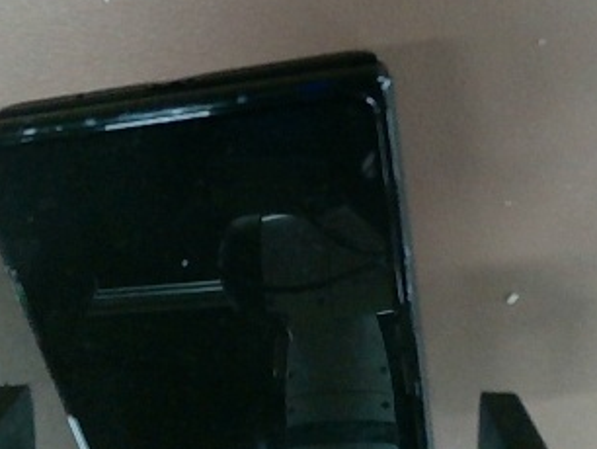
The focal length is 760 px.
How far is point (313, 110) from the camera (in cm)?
12.2
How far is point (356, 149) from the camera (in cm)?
12.5
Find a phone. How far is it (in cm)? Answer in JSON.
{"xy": [201, 233], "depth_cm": 13.2}
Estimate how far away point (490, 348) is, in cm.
16.0
